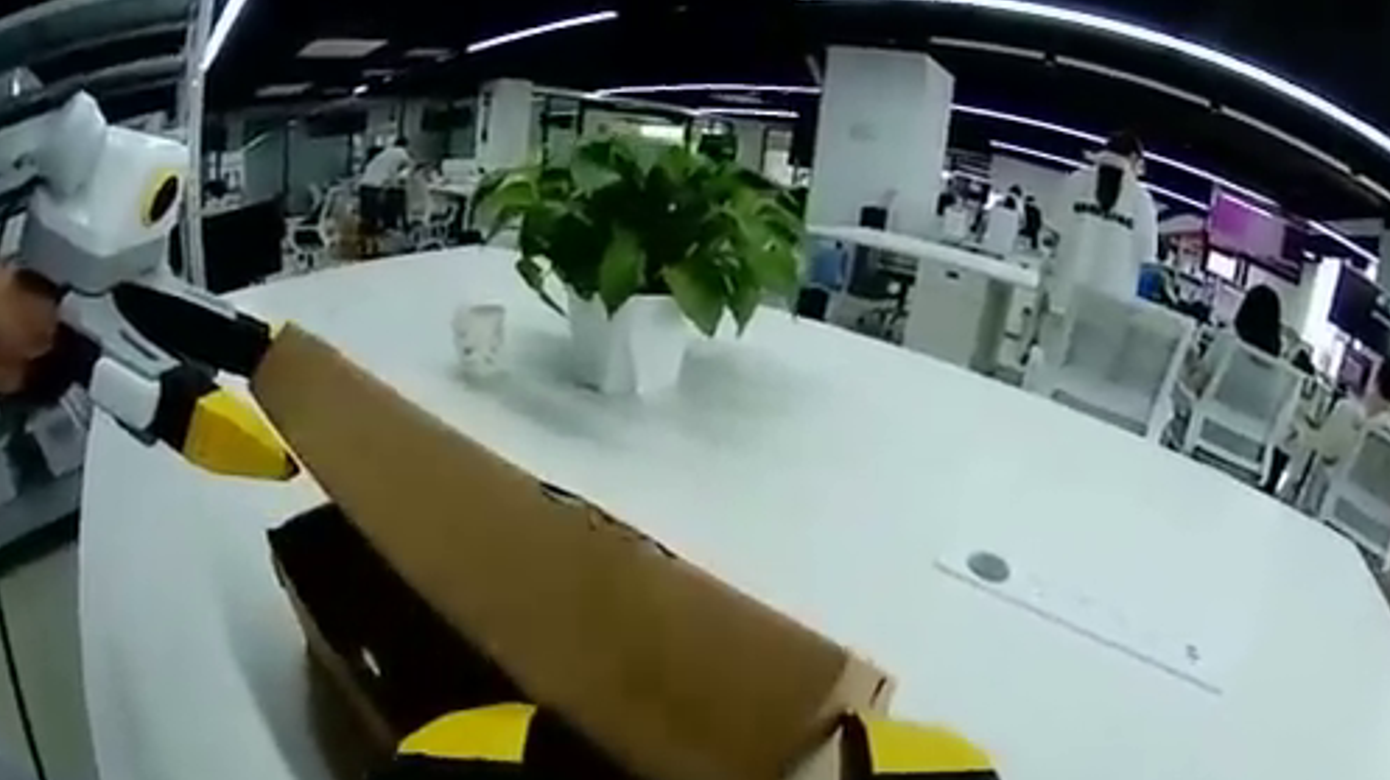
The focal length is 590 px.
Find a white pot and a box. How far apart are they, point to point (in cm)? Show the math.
White pot: at (630, 350), depth ≈ 66.8 cm
Box: at (700, 705), depth ≈ 9.8 cm
Offset in the image plane ≈ 16.2 cm
Depth offset = 66.8 - 9.8 = 57.0 cm
Straight-line distance = √(offset in the image plane² + depth offset²) = √(16.2² + 57.0²) = 59.3 cm
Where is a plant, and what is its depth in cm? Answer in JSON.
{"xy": [681, 225], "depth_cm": 58.9}
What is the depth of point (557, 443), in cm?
57.8
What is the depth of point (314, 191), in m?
4.704
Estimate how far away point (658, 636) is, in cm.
10.9
